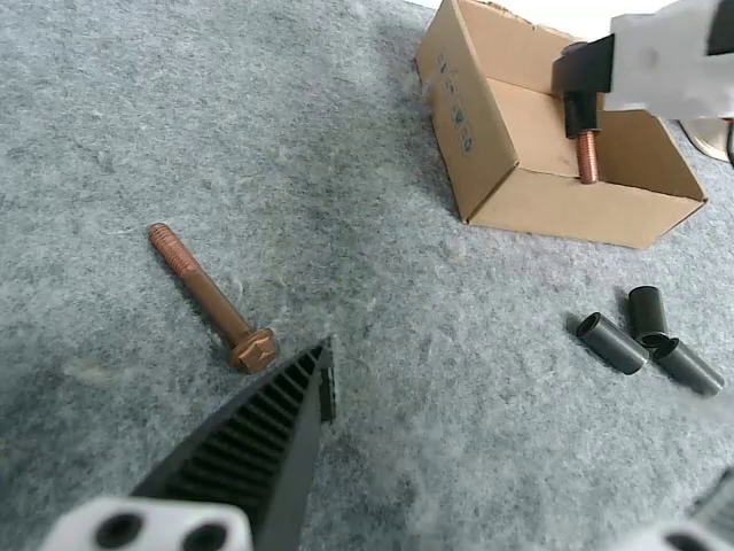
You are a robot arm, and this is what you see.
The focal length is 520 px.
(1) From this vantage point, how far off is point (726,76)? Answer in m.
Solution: Along the camera's viewing axis, point (726,76) is 0.184 metres out.
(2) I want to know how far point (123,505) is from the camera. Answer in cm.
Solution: The depth of point (123,505) is 7.4 centimetres.
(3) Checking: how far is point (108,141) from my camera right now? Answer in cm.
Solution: Point (108,141) sits 23.5 centimetres from the camera.
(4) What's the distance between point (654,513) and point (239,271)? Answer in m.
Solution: The direct distance between point (654,513) and point (239,271) works out to 0.223 metres.
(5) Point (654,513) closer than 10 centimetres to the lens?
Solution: nope
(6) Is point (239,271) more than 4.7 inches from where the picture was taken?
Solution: yep
